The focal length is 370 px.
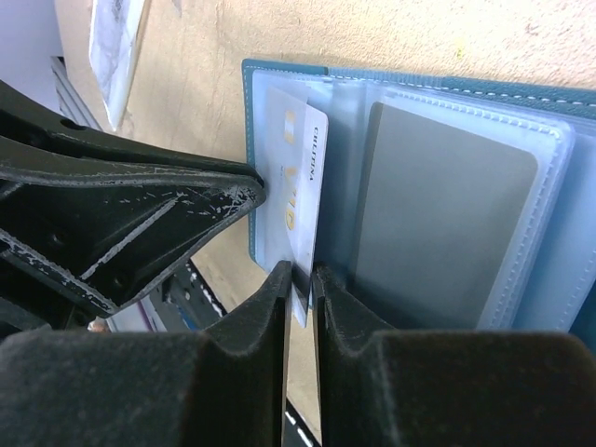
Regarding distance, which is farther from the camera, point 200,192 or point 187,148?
point 187,148

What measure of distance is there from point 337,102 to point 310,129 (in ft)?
0.041

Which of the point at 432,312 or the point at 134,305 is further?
the point at 134,305

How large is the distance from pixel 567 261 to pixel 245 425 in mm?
69

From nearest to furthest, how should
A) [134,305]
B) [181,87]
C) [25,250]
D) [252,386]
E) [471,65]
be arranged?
[252,386]
[471,65]
[25,250]
[181,87]
[134,305]

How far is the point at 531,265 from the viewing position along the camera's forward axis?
0.078 metres

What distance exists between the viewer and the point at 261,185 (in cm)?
16.0

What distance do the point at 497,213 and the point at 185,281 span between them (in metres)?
0.275

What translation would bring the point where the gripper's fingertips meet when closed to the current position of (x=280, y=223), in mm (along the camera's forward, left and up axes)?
(9, 9, 18)

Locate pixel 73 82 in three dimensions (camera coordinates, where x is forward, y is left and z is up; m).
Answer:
(0.468, 0.300, 0.189)

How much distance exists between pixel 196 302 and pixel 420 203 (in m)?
0.249

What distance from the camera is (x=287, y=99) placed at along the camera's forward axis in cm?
13.6

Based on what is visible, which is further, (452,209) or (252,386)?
(452,209)

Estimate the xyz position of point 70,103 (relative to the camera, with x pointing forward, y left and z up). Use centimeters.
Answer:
(50.4, 32.7, 17.4)

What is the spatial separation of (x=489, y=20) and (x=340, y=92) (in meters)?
0.046

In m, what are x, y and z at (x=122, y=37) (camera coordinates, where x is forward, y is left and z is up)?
(0.265, 0.134, 0.140)

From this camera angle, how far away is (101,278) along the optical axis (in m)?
0.149

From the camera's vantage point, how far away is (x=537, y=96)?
0.273 ft

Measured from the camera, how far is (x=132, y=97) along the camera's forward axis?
0.994 feet

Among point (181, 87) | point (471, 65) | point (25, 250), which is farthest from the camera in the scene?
point (181, 87)

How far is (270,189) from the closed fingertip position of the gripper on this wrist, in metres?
0.038

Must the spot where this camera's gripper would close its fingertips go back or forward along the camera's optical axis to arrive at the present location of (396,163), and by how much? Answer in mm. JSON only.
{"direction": "back", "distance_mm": 47}

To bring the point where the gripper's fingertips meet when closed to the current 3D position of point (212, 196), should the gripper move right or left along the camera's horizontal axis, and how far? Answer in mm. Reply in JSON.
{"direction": "left", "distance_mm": 37}

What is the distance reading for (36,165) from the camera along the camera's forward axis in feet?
0.399

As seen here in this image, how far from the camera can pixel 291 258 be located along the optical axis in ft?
0.502

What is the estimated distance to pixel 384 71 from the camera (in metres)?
0.114

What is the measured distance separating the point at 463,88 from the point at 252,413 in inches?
3.62
